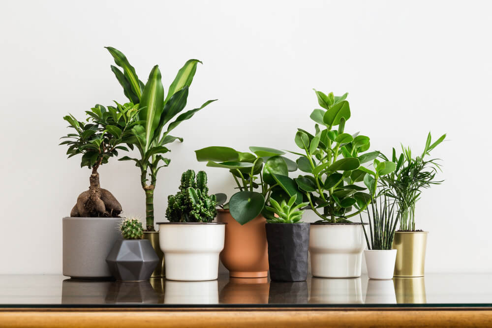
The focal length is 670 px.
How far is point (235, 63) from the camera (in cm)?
164.2
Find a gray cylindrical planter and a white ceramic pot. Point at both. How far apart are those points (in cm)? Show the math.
Gray cylindrical planter: at (88, 246), depth ≈ 141.8 cm
White ceramic pot: at (191, 250), depth ≈ 137.2 cm
Difference in the image plane ≈ 22.3 cm
Depth difference = 141.8 − 137.2 = 4.6 cm
Distance = √(difference in the image plane² + depth difference²) = √(22.3² + 4.6²) = 22.8 cm
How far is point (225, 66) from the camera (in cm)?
164.0
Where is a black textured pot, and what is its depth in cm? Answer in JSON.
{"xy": [288, 251], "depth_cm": 139.5}
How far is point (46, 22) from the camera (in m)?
1.637
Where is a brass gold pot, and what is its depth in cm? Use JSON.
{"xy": [410, 253], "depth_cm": 149.0}
